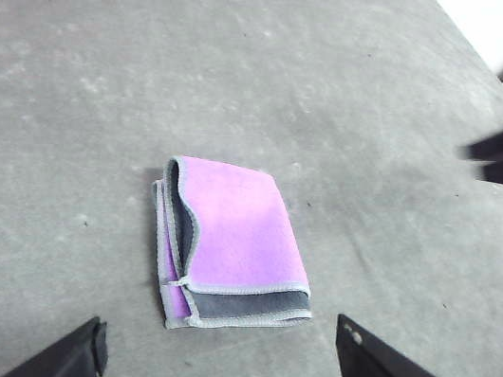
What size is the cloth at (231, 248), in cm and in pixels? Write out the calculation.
Real size ≈ 13.4 cm
Endpoints: (227, 164), (236, 325)
Size in the image = √((236 - 227)² + (325 - 164)²) = 161 px
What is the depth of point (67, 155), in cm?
33.4
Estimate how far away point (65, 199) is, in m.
0.314
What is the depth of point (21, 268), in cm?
27.6
